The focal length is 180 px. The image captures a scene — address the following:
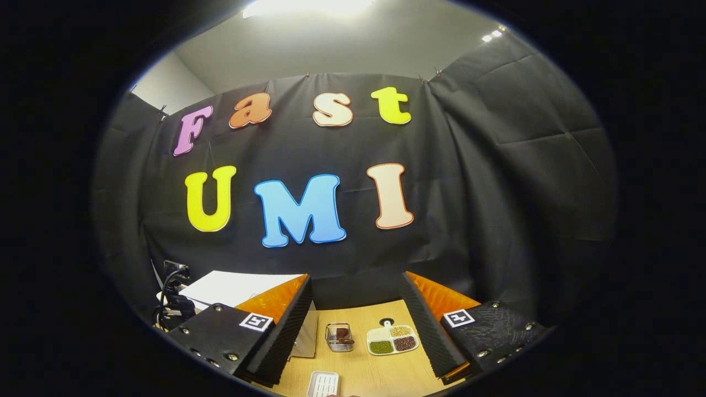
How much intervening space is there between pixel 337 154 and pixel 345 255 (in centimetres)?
46.5

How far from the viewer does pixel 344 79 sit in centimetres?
75.4

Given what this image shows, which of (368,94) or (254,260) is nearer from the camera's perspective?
(254,260)

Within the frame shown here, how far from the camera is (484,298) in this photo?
1.686 feet

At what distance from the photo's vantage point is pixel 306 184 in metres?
0.67

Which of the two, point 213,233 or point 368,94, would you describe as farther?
point 368,94

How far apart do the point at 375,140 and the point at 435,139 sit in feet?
1.01

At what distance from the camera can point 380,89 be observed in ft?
2.53

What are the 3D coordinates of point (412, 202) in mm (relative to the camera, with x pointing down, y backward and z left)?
(0, -724, -250)

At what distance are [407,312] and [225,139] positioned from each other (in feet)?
3.73

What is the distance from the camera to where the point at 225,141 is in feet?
1.96

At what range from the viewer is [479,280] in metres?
0.58

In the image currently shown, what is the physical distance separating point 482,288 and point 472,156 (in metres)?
0.69

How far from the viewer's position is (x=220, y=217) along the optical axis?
1.906 ft

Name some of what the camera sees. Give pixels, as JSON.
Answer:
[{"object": "divided dish", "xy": [392, 340]}, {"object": "small wire basket", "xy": [338, 337]}, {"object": "white tray", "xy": [323, 384]}]

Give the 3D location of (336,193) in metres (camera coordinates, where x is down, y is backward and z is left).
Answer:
(-0.036, -0.688, 0.066)

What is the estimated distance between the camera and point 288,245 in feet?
2.10
